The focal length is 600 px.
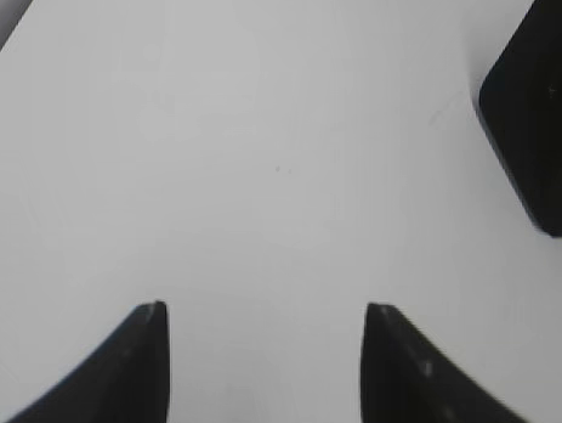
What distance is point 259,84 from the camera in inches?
20.97

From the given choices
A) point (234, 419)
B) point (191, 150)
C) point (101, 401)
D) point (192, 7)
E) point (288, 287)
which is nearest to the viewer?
point (101, 401)

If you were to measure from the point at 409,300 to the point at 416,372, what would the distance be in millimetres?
317

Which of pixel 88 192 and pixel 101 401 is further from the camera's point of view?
pixel 88 192

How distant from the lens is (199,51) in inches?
21.91

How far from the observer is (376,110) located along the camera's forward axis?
1.706 feet

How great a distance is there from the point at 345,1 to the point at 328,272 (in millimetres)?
340

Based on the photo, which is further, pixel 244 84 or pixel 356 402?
pixel 244 84

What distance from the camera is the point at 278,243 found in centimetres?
42.3

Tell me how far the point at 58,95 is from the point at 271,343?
290mm

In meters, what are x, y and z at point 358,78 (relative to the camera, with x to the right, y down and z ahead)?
(0.071, -0.122, 0.546)

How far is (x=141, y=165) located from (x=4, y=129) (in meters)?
0.121

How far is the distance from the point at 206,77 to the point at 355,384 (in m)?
0.303

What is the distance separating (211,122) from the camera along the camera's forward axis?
497mm

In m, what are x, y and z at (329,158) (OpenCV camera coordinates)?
(0.039, -0.042, 0.479)

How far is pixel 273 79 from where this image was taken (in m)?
0.538

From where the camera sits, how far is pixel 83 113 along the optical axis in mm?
493

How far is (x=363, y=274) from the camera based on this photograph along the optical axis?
0.413m

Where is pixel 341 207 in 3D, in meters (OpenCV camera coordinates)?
(0.045, -0.003, 0.448)

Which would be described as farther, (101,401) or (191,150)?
(191,150)

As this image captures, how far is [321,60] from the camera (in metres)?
0.560

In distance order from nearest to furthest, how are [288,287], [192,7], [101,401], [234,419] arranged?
[101,401] < [234,419] < [288,287] < [192,7]

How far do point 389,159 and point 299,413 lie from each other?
0.220 metres
